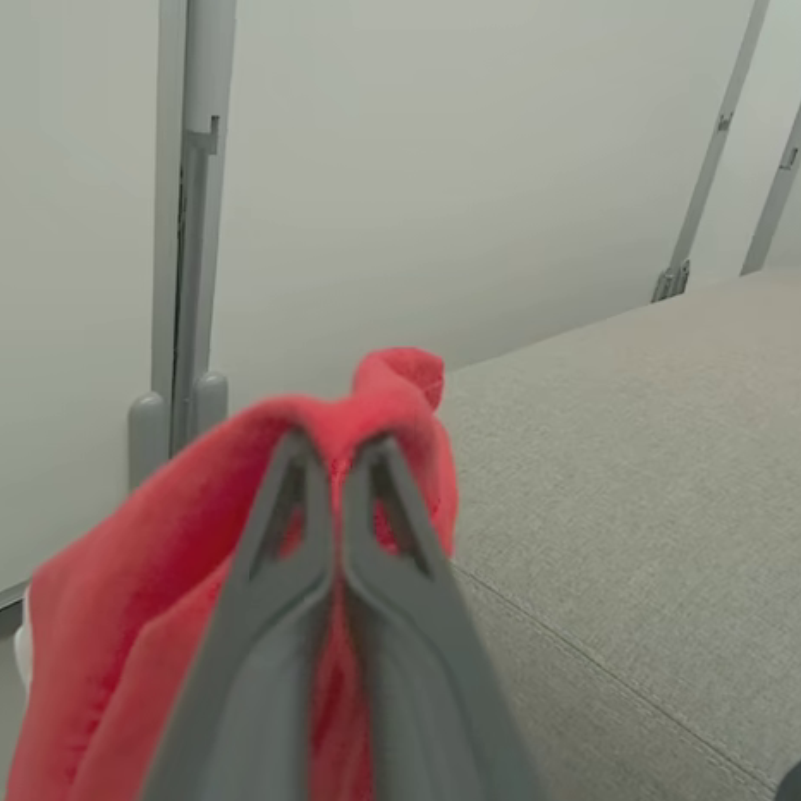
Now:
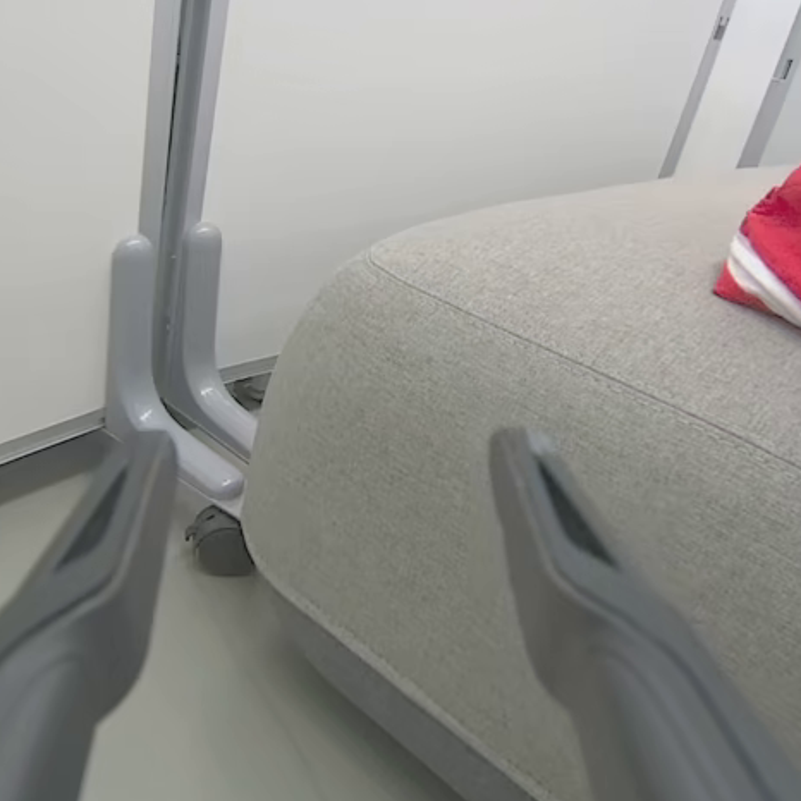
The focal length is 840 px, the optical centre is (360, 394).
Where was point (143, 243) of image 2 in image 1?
[156, 399]
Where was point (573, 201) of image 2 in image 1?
[511, 375]
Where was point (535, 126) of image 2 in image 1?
[533, 238]
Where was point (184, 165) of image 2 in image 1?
[191, 330]
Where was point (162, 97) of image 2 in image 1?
[167, 280]
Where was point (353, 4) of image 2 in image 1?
[338, 175]
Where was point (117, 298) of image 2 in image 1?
[135, 446]
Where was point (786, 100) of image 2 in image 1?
[790, 193]
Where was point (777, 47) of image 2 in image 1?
[781, 135]
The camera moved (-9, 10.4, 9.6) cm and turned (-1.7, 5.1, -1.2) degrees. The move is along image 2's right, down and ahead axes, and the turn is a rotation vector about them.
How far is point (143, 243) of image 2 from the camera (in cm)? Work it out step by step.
In image 1: (156, 399)
Lens distortion: small
Without the rotation = (156, 399) rotated by (1.7, -5.1, 1.2) degrees = (75, 369)
Parallax in y = 369 − 243 = 126 px
Pixels from centre = 369 − 394 = -25 px
Depth = (focal length × move down − pixels from centre × move ahead) ÷ parallax = (840 × 10.4 − (-25) × 9.6) ÷ 126 = (8736 − (-240)) ÷ 126 = 8976 ÷ 126 = 71.2 cm
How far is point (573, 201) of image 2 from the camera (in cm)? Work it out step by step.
In image 1: (511, 375)
Lens distortion: small
Without the rotation = (511, 375) rotated by (1.7, -5.1, 1.2) degrees = (436, 353)
Parallax in y = 353 − 201 = 152 px
Pixels from centre = 353 − 394 = -41 px
Depth = (focal length × move down − pixels from centre × move ahead) ÷ parallax = (840 × 10.4 − (-41) × 9.6) ÷ 152 = (8736 − (-393.6)) ÷ 152 = 9129.6 ÷ 152 = 60.1 cm
